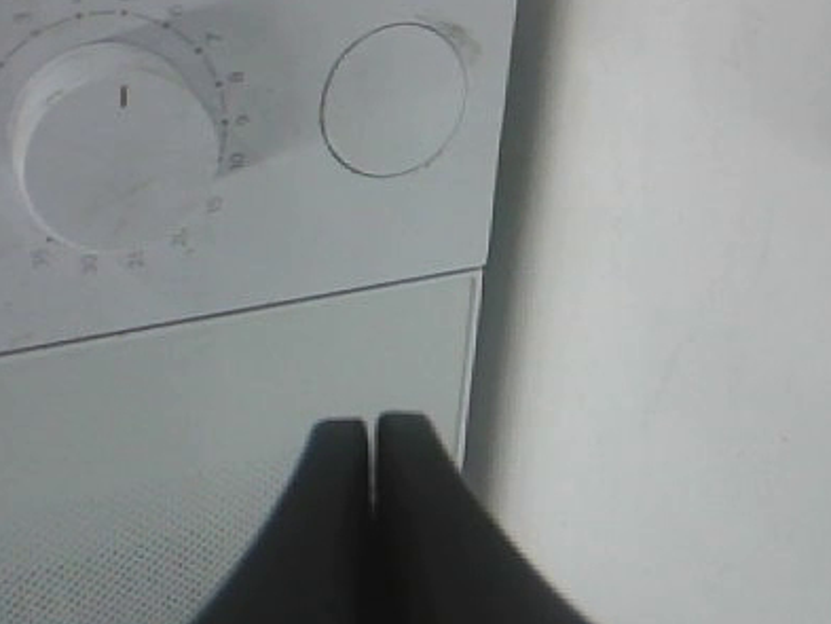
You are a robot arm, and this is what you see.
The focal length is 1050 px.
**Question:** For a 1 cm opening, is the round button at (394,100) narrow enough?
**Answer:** No

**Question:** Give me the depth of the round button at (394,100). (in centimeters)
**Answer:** 22.8

